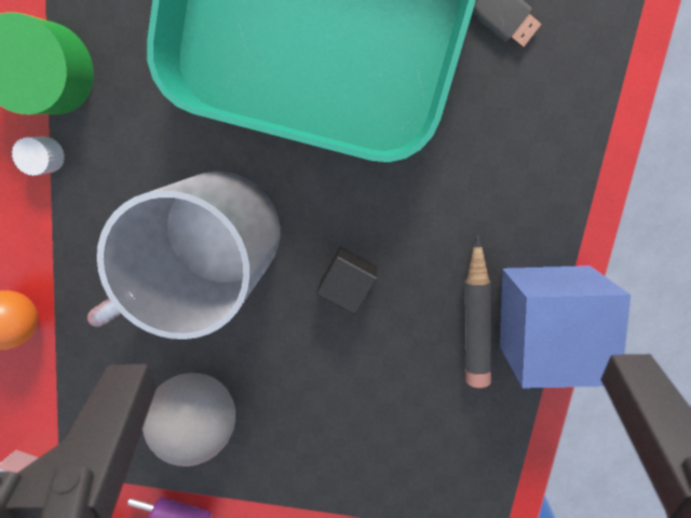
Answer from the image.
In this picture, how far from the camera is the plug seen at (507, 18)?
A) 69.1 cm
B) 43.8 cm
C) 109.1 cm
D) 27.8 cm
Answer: D
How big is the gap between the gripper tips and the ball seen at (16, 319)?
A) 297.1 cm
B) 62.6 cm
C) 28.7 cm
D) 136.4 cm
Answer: C
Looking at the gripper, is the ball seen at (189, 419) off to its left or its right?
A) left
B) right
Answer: A
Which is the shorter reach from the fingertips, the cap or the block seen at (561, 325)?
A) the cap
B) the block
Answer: B
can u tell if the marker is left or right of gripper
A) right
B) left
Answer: A
